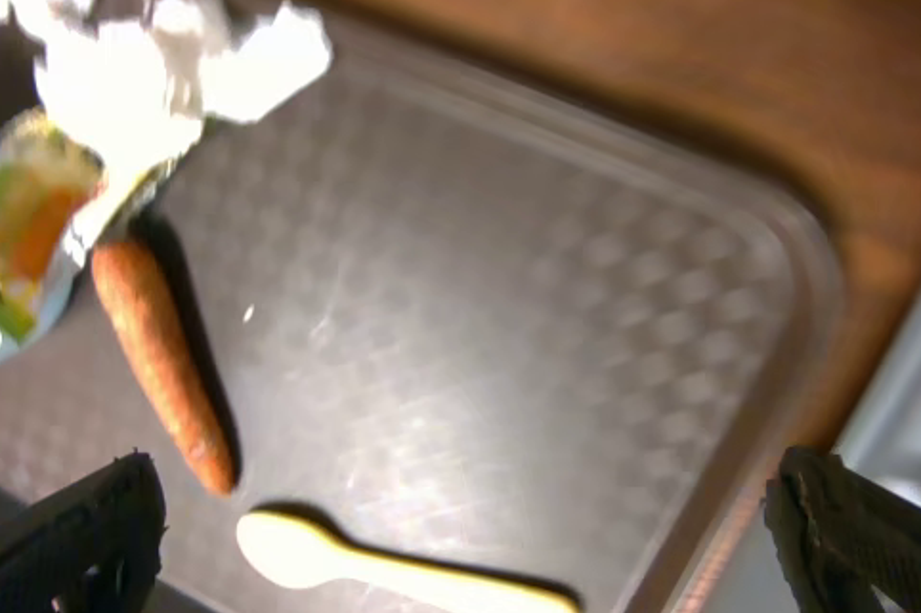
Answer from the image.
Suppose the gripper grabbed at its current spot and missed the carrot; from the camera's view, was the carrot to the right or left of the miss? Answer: left
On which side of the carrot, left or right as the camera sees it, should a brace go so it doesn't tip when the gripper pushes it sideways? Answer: left
